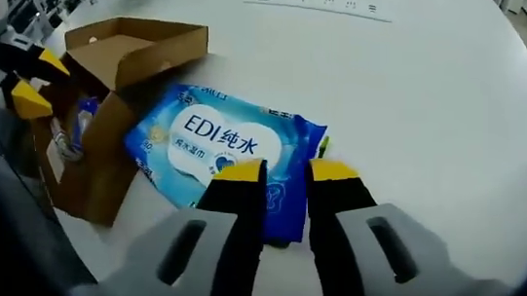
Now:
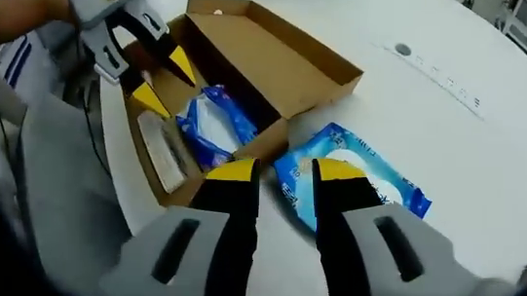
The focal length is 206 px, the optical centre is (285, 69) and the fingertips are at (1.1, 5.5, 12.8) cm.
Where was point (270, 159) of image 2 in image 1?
[119, 139]
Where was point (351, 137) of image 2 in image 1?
[196, 90]
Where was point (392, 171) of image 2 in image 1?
[252, 108]
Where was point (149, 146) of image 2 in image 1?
[51, 164]
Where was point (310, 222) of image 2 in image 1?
[169, 193]
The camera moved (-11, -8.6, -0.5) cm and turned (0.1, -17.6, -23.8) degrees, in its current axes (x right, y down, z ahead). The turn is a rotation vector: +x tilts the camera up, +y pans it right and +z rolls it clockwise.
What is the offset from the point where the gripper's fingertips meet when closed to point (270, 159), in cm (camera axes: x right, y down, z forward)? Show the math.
Same point in image 1: (119, 139)
Lens distortion: noticeable, but triangulation still works here
With the camera's turn undone = (119, 139) rotated by (-0.1, 17.6, 23.8) degrees = (193, 78)
Disparity in y = 78 - 159 = -81 px
Pixels from centre = 78 - 69 = 9 px
Depth = (focal length * move down - pixels from centre * move ahead) / disparity = (206 * (-8.6) - 9 * (-0.5)) / (-81) = (-1771.6 - (-4.5)) / (-81) = -1767.1 / (-81) = 21.8 cm
Right of the camera: about -1.7 cm
Down from the camera: about 10.3 cm
From the fingertips = (right, down, depth) - fingertips = (-1.7, 10.3, 21.8) - (1.1, 5.5, 12.8) = (-2.8, 4.8, 9.0) cm
Between the fingers? no
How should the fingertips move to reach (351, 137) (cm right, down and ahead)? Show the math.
Same point in image 1: (196, 90)
Lens distortion: too large to triangulate
Depth: about 22.9 cm
Right of the camera: about 7.9 cm
Down from the camera: about 8.3 cm
From the fingertips = (right, down, depth) - fingertips = (7.9, 8.3, 22.9) - (1.1, 5.5, 12.8) = (6.8, 2.8, 10.1) cm
Between the fingers? no
